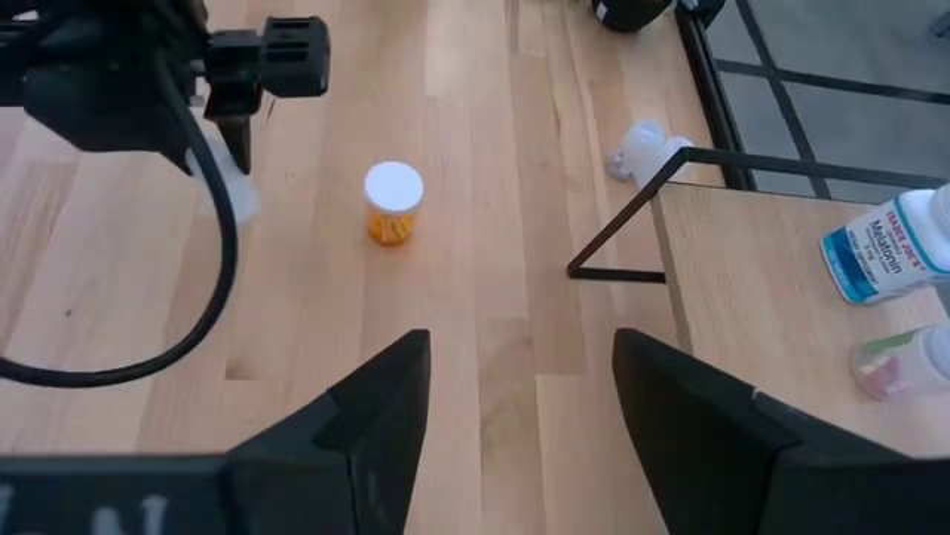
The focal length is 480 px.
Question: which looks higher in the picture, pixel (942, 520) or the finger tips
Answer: The finger tips are higher in the picture.

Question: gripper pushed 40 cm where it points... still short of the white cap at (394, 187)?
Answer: No

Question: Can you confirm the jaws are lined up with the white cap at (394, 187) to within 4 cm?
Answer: No

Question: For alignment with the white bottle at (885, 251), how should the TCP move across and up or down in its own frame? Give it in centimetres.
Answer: Shift 23.0 cm to the right and 3.5 cm down.

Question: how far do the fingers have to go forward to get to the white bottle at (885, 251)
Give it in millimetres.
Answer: About 166 mm, forward only.

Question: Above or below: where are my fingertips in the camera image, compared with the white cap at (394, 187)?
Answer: In the camera image, the fingertips are below the white cap at (394, 187).

